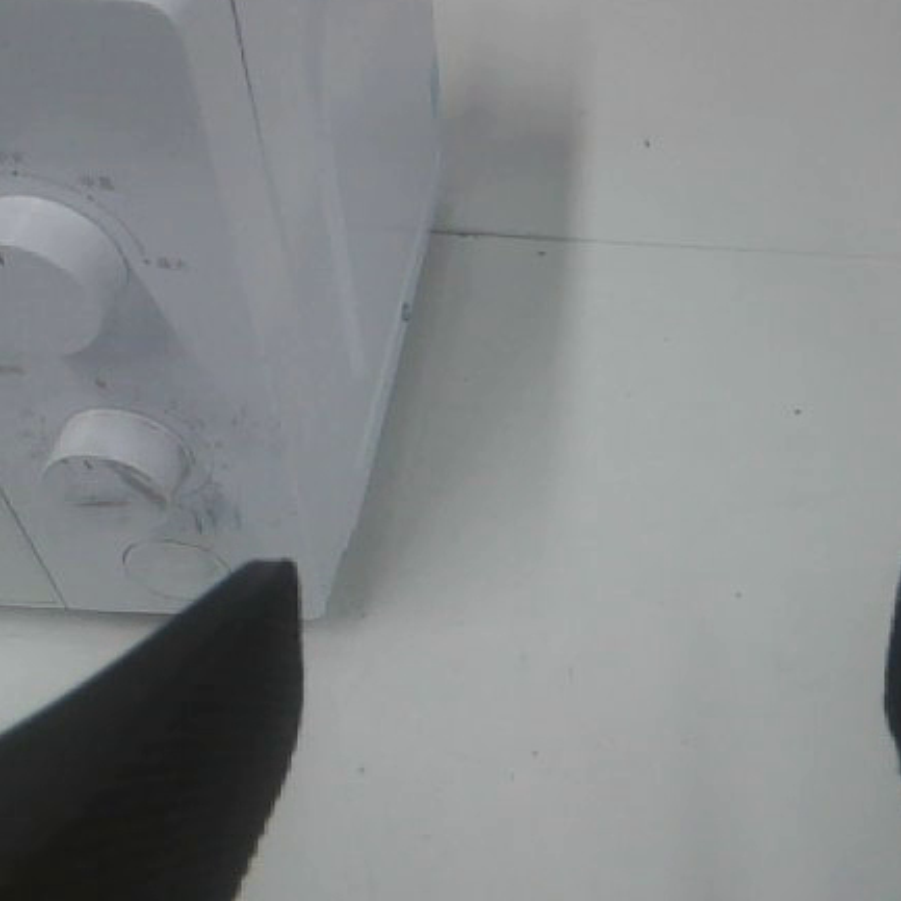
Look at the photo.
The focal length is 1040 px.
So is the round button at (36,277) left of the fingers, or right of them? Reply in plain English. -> Pretty sure it's left.
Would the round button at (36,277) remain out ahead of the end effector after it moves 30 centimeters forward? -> no
